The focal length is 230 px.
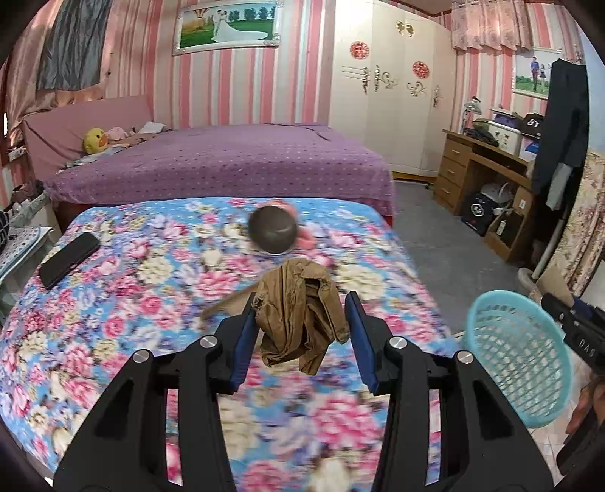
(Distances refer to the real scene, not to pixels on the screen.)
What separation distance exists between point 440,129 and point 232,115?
2.54m

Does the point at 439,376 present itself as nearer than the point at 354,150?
Yes

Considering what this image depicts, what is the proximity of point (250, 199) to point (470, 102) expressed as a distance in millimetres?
2292

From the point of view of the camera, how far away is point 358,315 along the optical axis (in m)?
0.10

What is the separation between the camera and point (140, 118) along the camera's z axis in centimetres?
201.5

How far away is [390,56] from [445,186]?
1497 mm

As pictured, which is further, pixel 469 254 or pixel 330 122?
pixel 330 122

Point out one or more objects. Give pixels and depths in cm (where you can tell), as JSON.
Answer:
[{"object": "wooden desk", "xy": [480, 170], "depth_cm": 156.4}, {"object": "crumpled brown paper wad", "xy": [299, 322], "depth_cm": 9.6}, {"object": "floral bedspread", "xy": [132, 273], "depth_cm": 28.5}, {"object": "black case", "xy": [70, 259]}, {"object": "purple bed", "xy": [227, 163], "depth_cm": 94.8}]

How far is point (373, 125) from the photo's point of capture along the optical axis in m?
2.19

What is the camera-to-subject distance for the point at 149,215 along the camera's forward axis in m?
0.41

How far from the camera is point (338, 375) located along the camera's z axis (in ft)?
0.63

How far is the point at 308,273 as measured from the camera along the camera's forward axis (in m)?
0.11

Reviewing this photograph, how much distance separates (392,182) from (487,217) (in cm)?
115.6

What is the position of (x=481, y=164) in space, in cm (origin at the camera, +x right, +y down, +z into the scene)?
(157.3, -67.1, 152.4)

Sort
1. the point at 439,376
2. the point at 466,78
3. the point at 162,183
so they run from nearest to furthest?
the point at 439,376, the point at 162,183, the point at 466,78

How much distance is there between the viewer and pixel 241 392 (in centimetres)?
17.3

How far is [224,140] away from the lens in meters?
1.30

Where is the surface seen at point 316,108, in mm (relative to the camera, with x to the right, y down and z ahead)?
(179, -1642, 2572)
